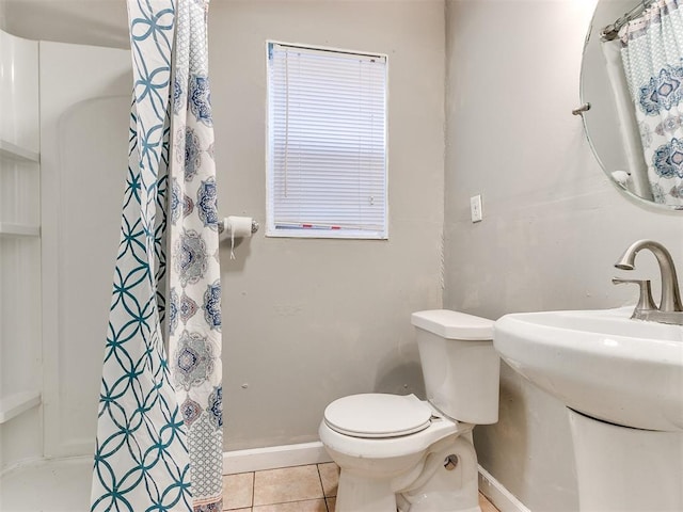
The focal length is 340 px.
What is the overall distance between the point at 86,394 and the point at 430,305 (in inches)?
58.4

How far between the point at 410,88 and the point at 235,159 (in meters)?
0.91

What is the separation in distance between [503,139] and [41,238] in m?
1.77

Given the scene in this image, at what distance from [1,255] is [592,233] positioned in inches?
76.0

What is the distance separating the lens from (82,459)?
1273 millimetres

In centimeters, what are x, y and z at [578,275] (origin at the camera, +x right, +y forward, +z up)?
(69, 99, -6)

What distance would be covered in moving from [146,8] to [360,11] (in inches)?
45.4

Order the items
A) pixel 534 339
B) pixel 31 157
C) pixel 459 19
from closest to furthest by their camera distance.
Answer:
pixel 534 339 < pixel 31 157 < pixel 459 19

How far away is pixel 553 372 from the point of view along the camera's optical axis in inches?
21.7

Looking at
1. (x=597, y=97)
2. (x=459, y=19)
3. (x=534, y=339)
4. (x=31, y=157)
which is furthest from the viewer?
(x=459, y=19)

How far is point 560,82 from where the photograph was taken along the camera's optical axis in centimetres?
106

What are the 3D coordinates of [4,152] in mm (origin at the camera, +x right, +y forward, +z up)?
(-1162, 1184, 359)

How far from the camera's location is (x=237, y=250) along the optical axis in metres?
1.50

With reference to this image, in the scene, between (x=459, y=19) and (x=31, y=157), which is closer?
(x=31, y=157)

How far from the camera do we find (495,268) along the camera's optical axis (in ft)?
4.37

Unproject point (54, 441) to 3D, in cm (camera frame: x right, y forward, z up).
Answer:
(-106, 127, -69)

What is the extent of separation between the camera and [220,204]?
4.88 ft

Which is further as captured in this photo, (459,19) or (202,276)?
(459,19)

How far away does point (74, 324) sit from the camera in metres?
1.30

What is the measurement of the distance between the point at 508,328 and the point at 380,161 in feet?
3.81

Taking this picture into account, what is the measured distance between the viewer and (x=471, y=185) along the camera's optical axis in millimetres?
1485

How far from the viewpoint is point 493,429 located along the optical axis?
1340mm
